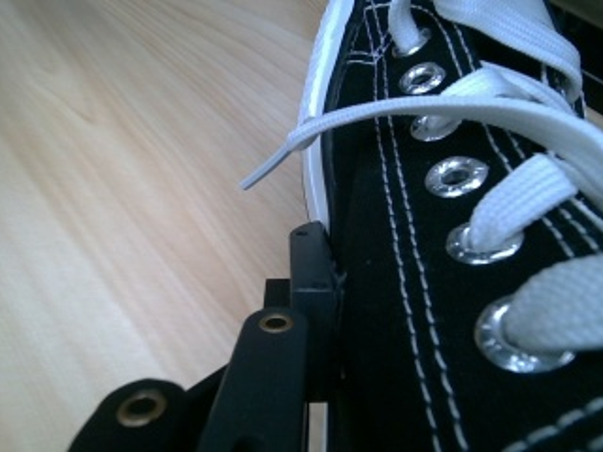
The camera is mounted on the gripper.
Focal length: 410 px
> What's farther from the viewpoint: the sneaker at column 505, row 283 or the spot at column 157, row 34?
the spot at column 157, row 34
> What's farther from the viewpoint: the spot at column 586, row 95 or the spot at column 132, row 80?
the spot at column 132, row 80
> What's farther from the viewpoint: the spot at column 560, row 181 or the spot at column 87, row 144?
the spot at column 87, row 144
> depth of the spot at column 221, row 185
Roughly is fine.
roughly 195 mm
